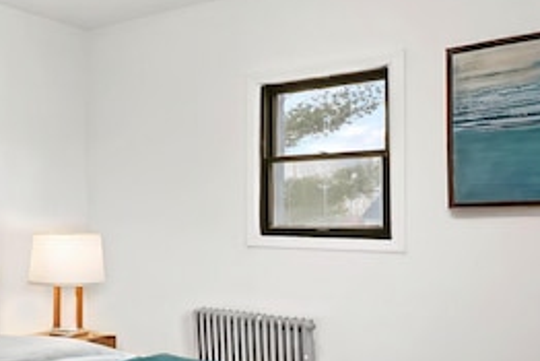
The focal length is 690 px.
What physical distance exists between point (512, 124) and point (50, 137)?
9.70 ft

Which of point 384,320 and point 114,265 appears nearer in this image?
point 384,320

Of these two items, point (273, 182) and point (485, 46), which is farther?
point (273, 182)

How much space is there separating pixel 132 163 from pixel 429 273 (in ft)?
7.15

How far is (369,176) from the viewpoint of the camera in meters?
4.00

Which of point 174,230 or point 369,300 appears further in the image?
point 174,230

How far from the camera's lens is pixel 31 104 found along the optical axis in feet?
15.0

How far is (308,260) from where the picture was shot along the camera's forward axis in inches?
160

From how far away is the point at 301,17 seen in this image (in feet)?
13.6

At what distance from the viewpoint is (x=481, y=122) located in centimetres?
353

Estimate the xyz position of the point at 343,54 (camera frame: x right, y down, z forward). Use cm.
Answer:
(40, -70, 398)

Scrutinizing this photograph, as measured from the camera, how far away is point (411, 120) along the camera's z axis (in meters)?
3.77

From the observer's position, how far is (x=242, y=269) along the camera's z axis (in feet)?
14.0

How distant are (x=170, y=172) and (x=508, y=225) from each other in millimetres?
2161

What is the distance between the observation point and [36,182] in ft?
14.9

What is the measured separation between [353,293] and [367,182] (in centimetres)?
64

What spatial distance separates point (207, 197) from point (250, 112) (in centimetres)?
62

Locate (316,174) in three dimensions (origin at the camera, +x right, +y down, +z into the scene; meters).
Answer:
(0.26, -0.03, 4.20)

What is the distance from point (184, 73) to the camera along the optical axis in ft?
15.0

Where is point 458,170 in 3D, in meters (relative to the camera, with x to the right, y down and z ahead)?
(0.93, -0.05, 3.58)

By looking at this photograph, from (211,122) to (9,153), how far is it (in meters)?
1.34
